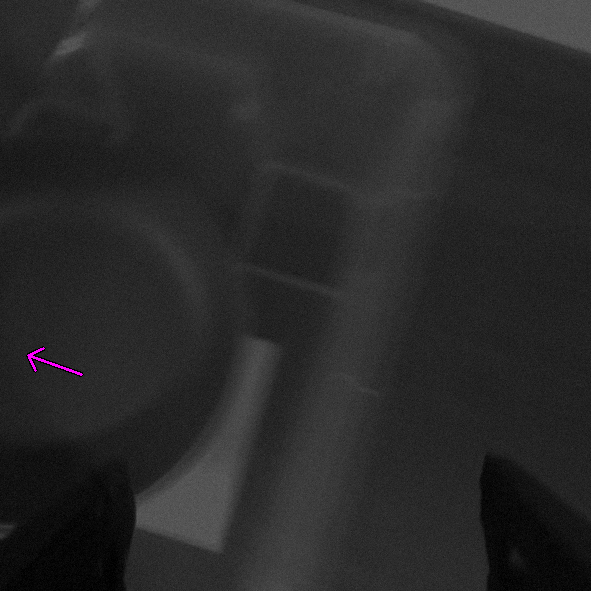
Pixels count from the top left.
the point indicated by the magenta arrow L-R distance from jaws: 15.4 centimeters left
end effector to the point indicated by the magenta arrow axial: 19.0 centimeters
